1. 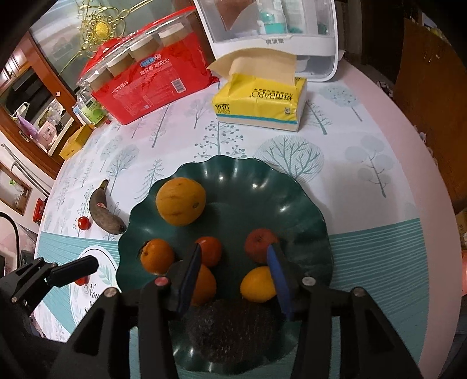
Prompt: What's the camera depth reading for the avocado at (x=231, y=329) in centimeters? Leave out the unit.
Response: 10.0

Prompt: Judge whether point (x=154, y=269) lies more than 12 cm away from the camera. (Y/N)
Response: Y

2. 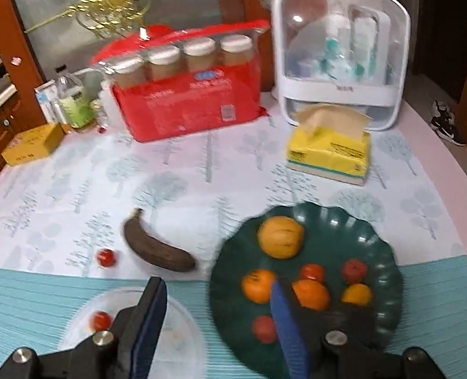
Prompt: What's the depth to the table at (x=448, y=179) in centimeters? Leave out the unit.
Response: 41.6

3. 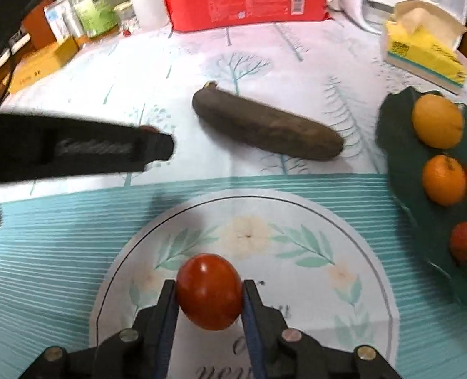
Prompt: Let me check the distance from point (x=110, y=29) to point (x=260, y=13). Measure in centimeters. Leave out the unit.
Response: 31.6

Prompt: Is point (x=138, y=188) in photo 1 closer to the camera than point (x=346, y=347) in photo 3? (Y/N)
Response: N

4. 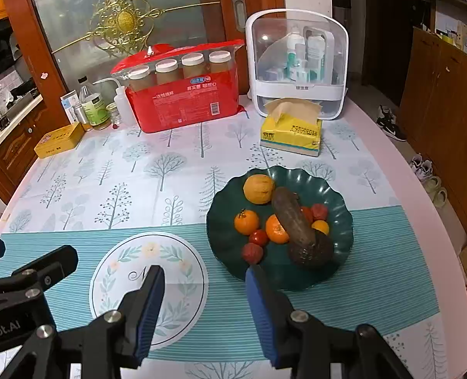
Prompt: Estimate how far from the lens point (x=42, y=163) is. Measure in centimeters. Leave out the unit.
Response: 60.0

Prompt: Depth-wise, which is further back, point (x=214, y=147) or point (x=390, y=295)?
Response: point (x=214, y=147)

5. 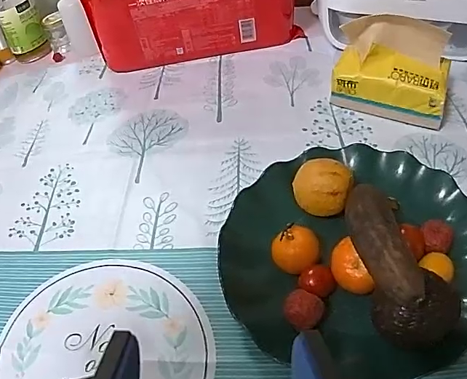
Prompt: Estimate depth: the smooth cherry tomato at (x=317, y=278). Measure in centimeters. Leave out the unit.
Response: 32.7

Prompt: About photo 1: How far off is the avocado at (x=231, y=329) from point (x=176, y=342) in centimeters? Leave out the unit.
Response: 8.7

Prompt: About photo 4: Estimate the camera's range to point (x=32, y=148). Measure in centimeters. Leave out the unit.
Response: 123.0

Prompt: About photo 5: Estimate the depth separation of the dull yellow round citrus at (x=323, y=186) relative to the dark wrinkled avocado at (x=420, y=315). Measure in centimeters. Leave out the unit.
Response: 9.6

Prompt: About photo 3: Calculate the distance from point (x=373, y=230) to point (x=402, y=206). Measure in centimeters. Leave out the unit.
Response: 2.9

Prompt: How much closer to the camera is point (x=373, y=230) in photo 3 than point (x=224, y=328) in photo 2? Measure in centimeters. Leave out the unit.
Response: 11.9

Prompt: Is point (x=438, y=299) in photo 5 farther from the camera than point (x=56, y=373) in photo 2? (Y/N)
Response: Y

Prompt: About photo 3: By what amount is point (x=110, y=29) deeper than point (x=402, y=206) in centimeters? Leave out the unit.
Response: 29.0

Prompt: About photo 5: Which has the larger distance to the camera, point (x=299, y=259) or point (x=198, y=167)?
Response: point (x=198, y=167)

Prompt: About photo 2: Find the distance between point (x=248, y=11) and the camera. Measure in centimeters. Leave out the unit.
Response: 55.9

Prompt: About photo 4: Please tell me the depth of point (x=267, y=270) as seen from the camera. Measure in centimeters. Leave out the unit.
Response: 32.0

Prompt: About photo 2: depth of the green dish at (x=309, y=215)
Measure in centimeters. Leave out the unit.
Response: 37.1

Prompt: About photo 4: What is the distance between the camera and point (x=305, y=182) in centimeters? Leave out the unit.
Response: 41.7

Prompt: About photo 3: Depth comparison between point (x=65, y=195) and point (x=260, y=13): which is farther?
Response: point (x=260, y=13)

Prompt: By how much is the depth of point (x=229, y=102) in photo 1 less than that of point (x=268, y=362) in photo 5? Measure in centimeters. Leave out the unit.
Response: 8.3

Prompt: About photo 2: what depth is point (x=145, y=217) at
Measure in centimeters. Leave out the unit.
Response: 42.9

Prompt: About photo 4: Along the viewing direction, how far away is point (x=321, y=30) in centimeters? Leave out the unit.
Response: 45.9

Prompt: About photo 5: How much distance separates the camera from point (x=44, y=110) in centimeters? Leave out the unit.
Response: 59.1

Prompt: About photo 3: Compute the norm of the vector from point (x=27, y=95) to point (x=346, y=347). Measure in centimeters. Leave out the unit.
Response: 60.7

